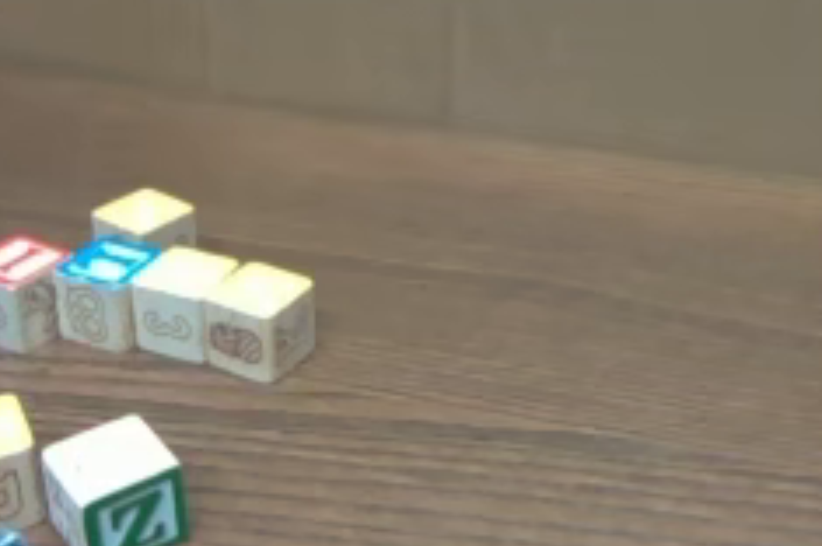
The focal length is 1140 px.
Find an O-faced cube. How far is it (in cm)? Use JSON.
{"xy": [117, 495], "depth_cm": 32.2}
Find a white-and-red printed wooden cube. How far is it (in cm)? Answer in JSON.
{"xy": [8, 288], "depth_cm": 41.5}
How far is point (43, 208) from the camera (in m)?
0.530
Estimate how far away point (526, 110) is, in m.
0.639
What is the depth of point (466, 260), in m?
0.517
